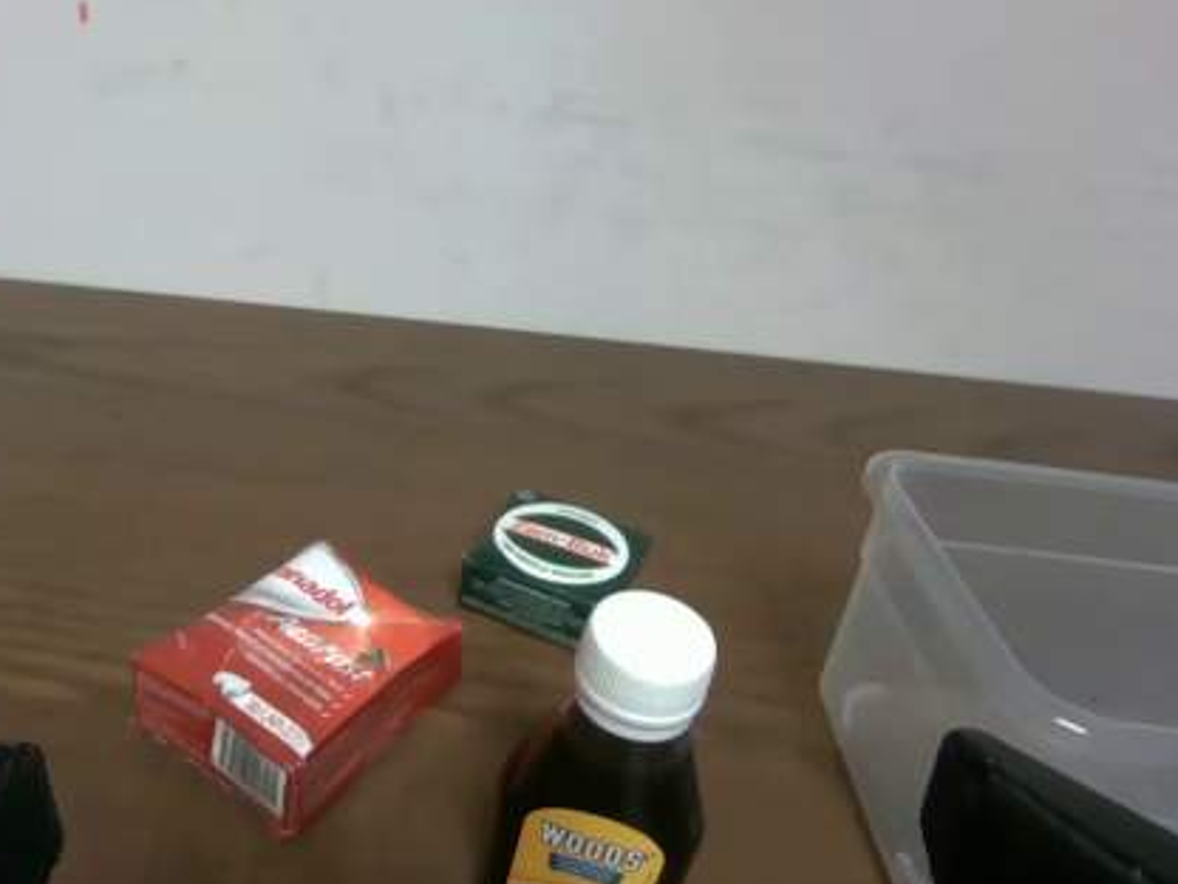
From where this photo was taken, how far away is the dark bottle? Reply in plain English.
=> The estimated depth of the dark bottle from the camera is 0.221 meters.
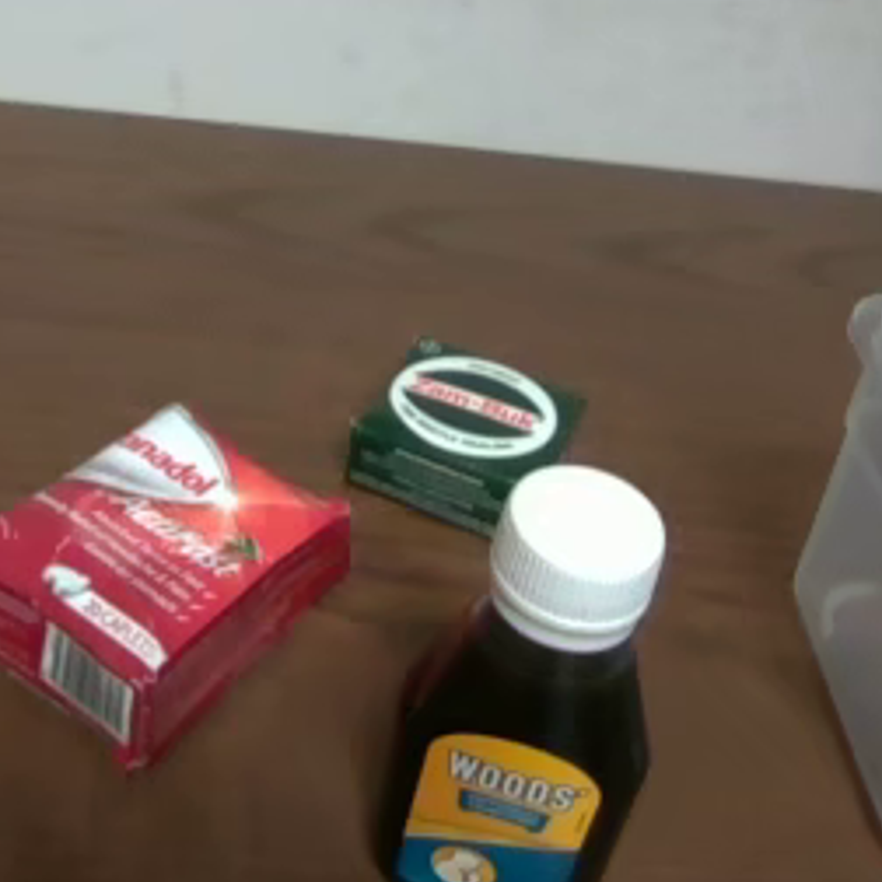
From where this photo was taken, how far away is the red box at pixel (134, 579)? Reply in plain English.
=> The estimated depth of the red box at pixel (134, 579) from the camera is 0.282 meters.
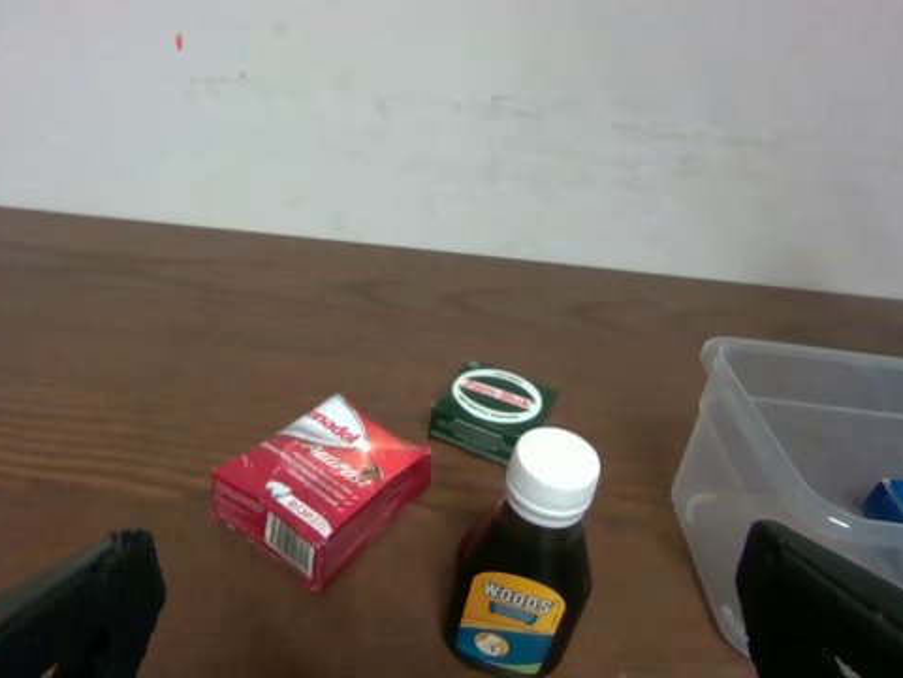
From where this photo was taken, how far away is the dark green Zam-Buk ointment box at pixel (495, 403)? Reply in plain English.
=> The estimated depth of the dark green Zam-Buk ointment box at pixel (495, 403) from the camera is 0.371 meters.
